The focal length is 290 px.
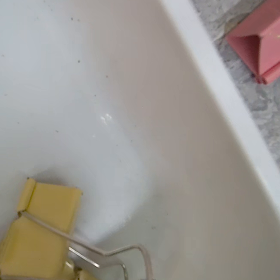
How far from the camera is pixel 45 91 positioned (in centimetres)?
11.5

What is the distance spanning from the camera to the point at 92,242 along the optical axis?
0.131 m

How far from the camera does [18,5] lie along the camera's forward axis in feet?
0.353

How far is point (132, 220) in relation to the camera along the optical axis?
135 millimetres

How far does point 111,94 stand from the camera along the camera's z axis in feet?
0.397

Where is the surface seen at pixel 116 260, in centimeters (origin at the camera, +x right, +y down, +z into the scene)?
(-1.2, 5.1, 13.4)

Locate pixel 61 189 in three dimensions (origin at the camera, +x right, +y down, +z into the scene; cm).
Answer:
(-3.1, 1.8, 11.0)

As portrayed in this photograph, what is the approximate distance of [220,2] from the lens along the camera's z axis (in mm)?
135

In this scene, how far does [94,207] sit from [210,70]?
8.3 cm

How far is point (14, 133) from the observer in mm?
114

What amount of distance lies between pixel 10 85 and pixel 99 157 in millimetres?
48

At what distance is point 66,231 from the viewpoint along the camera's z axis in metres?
0.104

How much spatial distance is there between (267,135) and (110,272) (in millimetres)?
93

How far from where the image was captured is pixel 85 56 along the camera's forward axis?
4.59 inches

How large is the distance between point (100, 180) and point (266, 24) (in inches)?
3.50

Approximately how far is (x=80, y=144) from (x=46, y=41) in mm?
43

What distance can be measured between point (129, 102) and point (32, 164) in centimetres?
4.7

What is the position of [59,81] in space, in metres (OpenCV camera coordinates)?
(-0.034, -0.023, 0.117)
